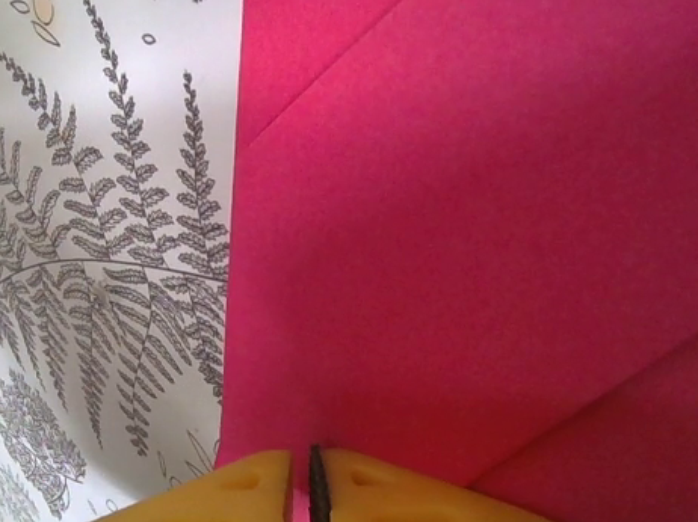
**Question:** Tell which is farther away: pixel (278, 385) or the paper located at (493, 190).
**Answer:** Pixel (278, 385).

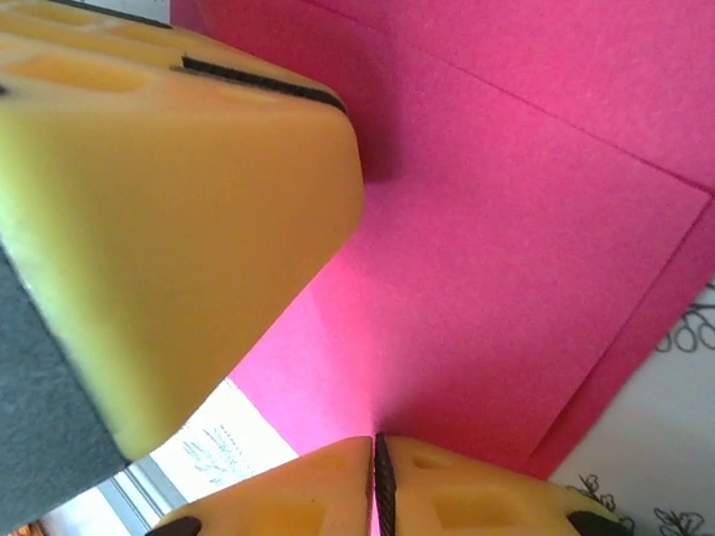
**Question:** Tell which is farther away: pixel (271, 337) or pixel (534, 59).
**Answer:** Pixel (271, 337).

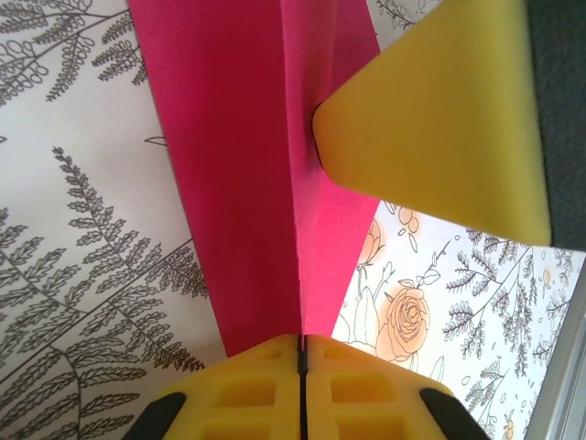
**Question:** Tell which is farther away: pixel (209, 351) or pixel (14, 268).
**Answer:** Pixel (209, 351).

